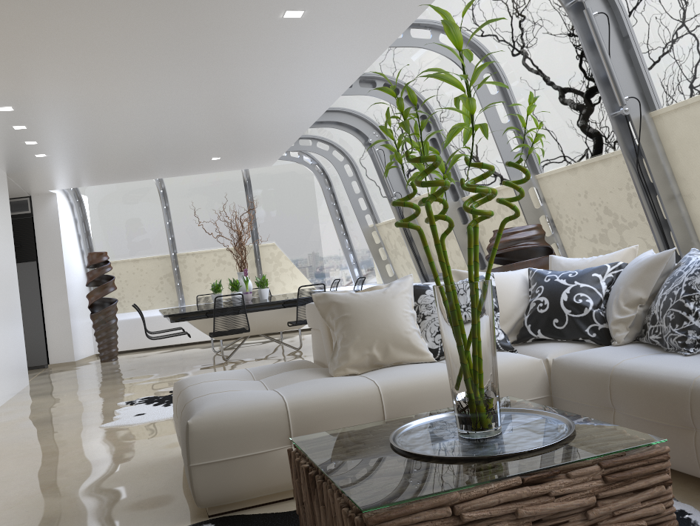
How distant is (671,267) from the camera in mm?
3292

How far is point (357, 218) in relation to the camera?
10.8 meters

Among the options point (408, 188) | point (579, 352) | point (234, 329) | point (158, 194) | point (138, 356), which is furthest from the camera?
point (158, 194)

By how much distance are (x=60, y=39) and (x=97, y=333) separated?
22.9ft

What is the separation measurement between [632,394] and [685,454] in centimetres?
32

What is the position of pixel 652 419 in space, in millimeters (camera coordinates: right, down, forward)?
(1250, 647, 2730)

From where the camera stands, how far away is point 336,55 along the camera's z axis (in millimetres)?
5724

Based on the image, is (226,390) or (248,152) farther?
(248,152)

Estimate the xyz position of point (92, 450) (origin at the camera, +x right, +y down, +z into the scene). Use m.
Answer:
(-1.78, 1.29, 4.52)

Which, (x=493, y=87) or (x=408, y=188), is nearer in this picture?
(x=493, y=87)

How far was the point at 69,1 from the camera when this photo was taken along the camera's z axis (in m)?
4.08

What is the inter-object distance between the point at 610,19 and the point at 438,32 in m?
1.79

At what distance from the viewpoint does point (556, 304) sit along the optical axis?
3706 millimetres

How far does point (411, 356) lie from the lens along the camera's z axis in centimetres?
354

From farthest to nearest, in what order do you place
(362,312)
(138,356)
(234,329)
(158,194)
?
(158,194), (138,356), (234,329), (362,312)

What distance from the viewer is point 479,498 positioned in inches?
69.9

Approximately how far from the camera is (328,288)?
12710mm

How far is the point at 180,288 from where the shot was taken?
492 inches

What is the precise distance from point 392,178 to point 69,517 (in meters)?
6.80

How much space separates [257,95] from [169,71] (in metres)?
1.20

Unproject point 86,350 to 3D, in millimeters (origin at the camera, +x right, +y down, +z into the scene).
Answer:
(-4671, 1544, 11610)

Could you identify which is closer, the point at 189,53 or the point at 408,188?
the point at 189,53

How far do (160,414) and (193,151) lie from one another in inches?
177
